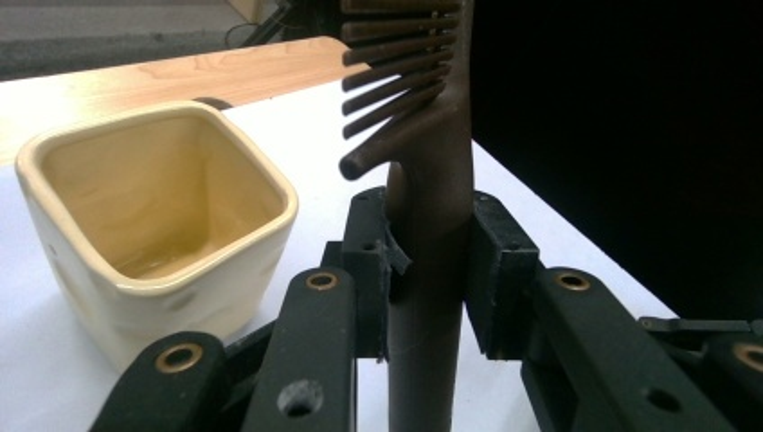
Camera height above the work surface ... 241 millimetres
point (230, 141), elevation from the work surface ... 105 millimetres
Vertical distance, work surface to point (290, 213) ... 110 millimetres
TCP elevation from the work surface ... 165 millimetres
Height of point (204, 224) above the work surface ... 27 millimetres
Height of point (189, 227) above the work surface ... 23 millimetres
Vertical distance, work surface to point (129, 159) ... 86 millimetres
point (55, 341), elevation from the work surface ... 0 millimetres
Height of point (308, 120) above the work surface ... 0 millimetres
